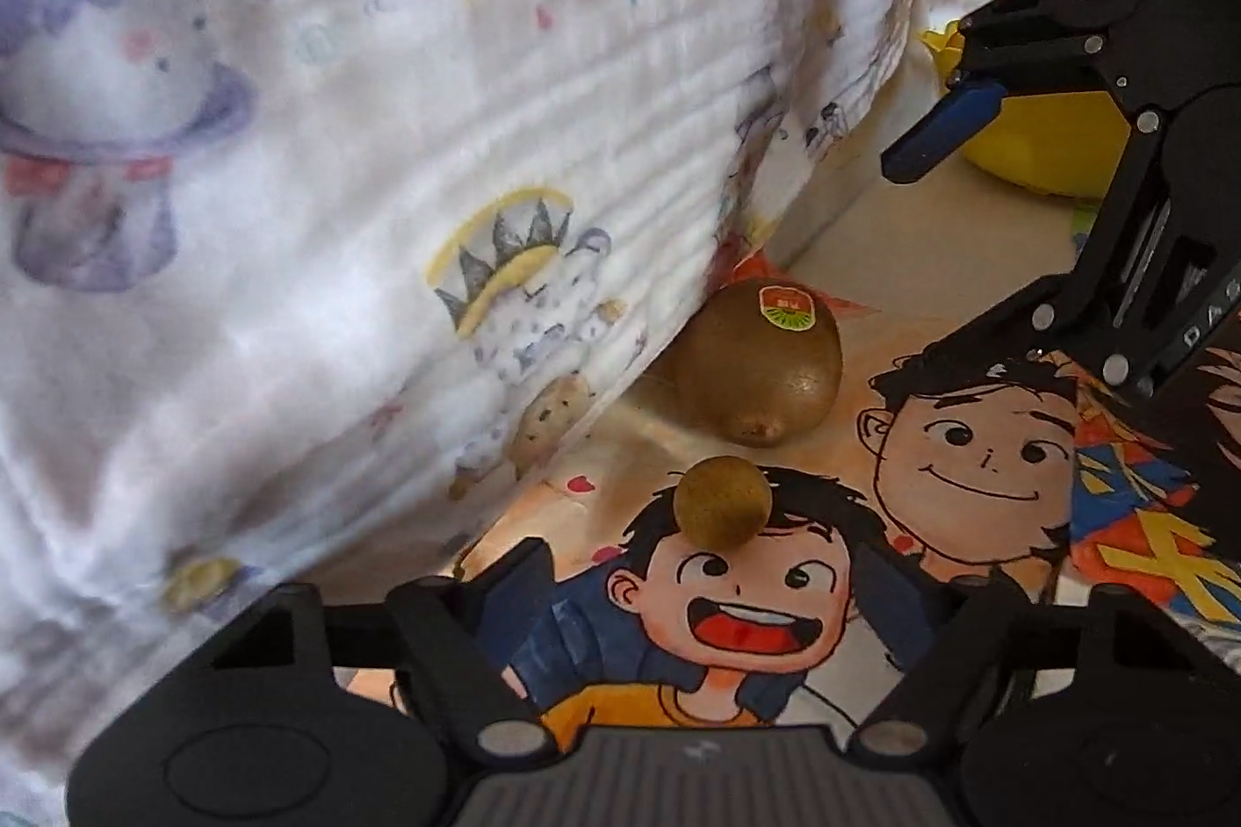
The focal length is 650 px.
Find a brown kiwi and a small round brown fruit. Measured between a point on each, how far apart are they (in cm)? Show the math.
Brown kiwi: pixel (758, 367), depth: about 19.4 cm
Small round brown fruit: pixel (721, 500), depth: about 17.7 cm
Offset across the image: about 3.9 cm
Depth offset = 19.4 - 17.7 = 1.7 cm
Straight-line distance = sqrt(offset across the image^2 + depth offset^2) = sqrt(3.9^2 + 1.7^2) = 4.3 cm
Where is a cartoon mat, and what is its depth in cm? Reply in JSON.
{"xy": [970, 475], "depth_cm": 19.8}
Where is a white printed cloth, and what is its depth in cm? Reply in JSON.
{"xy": [345, 132], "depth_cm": 7.4}
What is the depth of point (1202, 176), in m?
0.116
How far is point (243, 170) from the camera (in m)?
0.064
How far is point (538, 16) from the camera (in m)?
0.097
